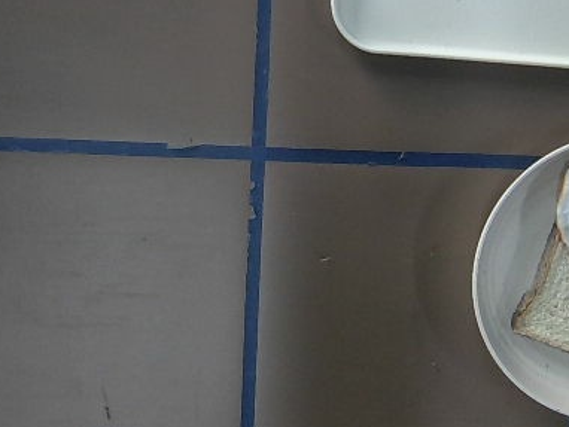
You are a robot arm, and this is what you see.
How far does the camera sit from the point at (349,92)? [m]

The depth is 0.482 m.

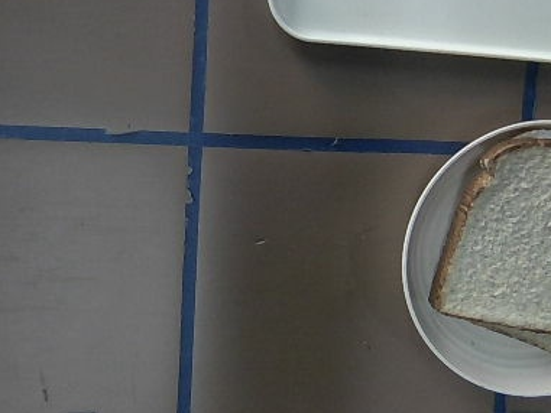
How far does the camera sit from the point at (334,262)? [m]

The depth is 0.499 m.

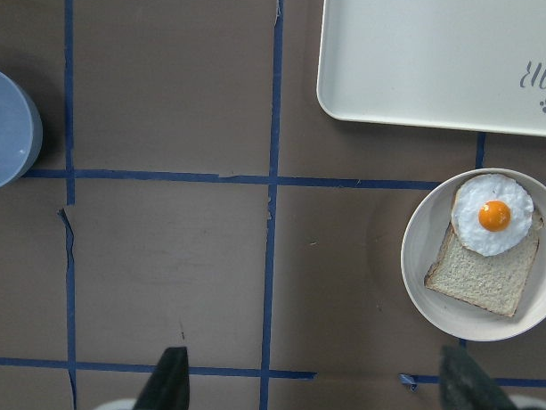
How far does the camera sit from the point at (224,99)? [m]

The depth is 0.481 m.

